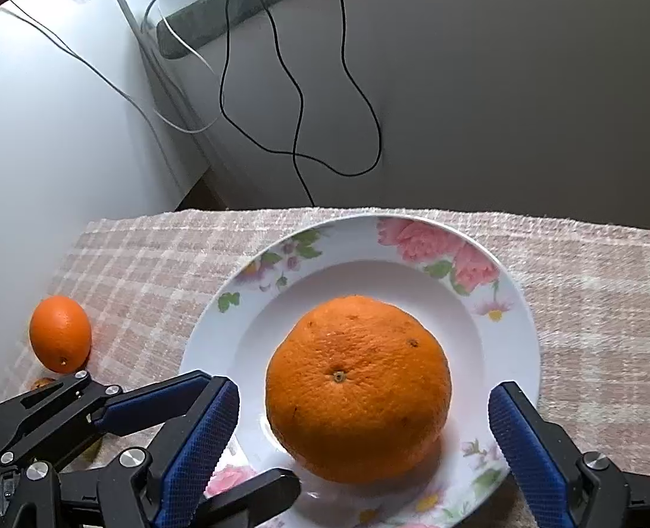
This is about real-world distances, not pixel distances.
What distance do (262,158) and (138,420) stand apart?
22.46 inches

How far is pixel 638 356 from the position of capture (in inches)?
5.23

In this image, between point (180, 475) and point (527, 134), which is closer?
point (180, 475)

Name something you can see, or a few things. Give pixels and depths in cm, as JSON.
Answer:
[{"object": "flowered plate", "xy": [512, 320], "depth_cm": 14.4}]

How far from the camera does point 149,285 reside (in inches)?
12.13

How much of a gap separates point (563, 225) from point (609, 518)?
0.205 metres

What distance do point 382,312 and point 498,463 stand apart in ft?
0.241

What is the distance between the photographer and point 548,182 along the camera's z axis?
471 millimetres

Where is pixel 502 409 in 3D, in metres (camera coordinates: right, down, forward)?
(0.054, 0.045, 0.097)

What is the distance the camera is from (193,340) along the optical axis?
198mm

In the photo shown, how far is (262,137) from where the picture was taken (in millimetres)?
593

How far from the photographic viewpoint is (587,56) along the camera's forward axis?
0.307m

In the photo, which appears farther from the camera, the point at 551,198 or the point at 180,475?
the point at 551,198

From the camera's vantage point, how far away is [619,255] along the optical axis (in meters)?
0.172

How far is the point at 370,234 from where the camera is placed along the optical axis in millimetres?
211

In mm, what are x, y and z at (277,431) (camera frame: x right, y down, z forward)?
(-19, 63, 129)

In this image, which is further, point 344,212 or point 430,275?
point 344,212

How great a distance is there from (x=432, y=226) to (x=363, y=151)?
15.86 inches
